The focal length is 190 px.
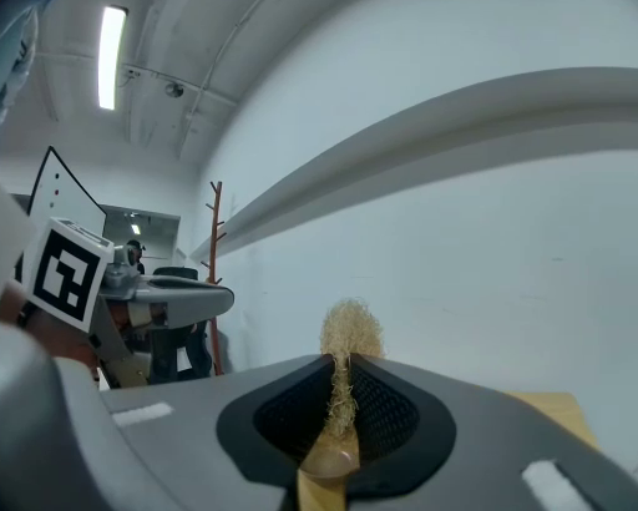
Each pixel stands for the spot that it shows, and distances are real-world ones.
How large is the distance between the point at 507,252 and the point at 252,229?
1320mm

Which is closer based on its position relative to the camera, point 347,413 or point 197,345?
point 347,413

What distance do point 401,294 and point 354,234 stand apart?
26.6 centimetres

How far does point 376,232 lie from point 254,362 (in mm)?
1174

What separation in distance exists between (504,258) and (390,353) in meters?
0.422

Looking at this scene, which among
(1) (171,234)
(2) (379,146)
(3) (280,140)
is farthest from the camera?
(1) (171,234)

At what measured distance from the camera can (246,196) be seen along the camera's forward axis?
1040mm

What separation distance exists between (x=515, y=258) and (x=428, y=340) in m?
0.315

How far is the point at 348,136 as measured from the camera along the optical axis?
0.512 meters

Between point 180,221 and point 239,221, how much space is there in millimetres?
2314

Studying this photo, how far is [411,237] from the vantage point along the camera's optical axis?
1.664 feet

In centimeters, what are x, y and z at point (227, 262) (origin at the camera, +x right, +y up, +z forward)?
(-81.3, -5.7, 161.2)

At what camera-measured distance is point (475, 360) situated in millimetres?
342

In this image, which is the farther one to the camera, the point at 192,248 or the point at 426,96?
the point at 192,248

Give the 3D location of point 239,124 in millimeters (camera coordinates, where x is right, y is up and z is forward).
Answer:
(-727, 1165, 1457)

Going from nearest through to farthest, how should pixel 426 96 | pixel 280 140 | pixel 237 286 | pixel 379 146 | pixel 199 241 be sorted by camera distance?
1. pixel 426 96
2. pixel 379 146
3. pixel 280 140
4. pixel 237 286
5. pixel 199 241

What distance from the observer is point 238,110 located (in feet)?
5.317

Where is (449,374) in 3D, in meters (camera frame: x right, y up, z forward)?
(0.345, -0.325, 0.383)

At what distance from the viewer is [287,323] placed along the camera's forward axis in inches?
35.94

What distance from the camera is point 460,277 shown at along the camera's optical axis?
1.312 feet

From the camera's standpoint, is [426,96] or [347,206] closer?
[426,96]

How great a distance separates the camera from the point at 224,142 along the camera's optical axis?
1.747m

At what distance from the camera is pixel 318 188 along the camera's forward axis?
0.814 meters
